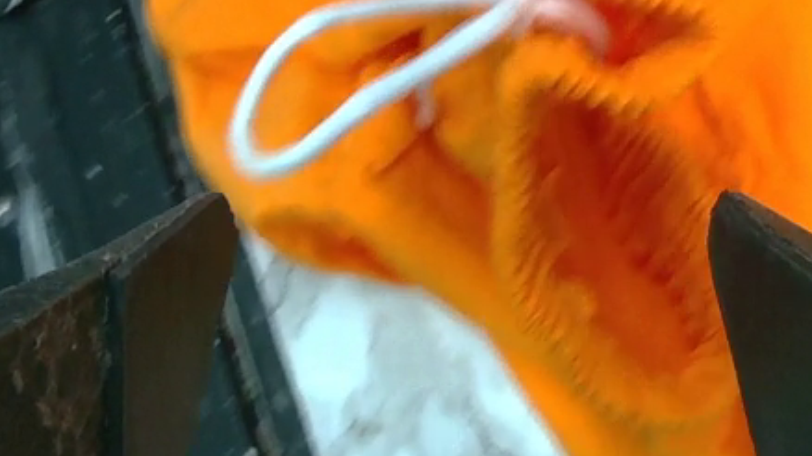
[request] Is the separation between the white drawstring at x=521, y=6 and the tool tip below 10 centimetres? Reply YES or NO.
[reply] YES.
